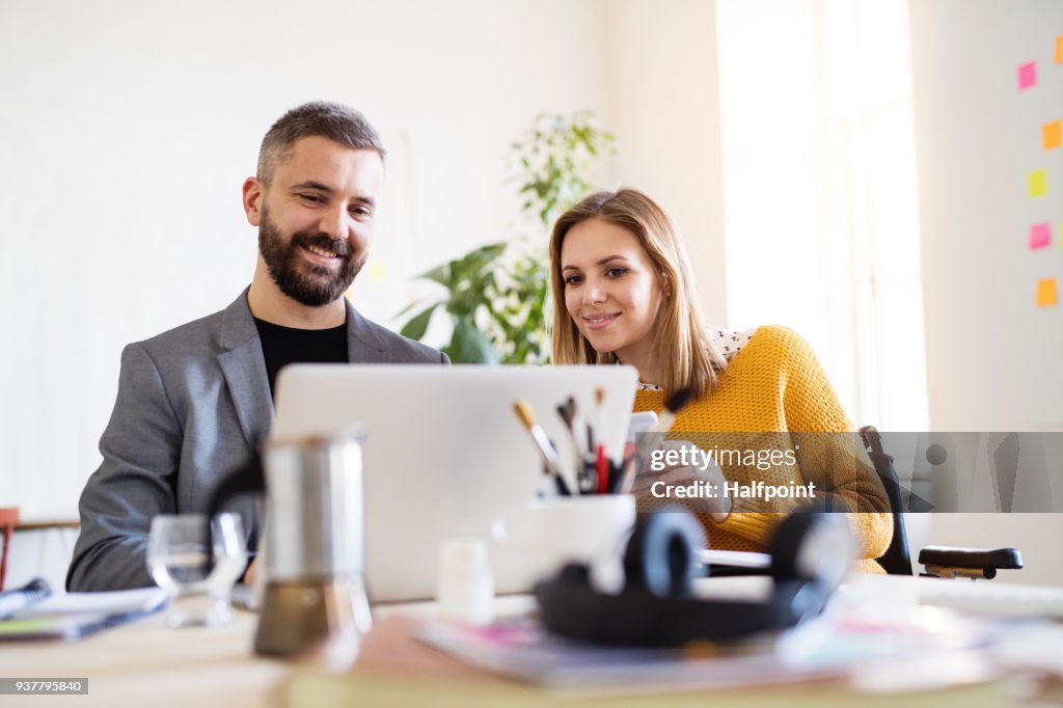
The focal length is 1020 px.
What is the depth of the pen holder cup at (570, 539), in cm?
101.4
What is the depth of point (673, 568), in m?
0.688
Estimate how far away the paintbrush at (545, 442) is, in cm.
103.7
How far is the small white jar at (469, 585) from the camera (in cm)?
94.7
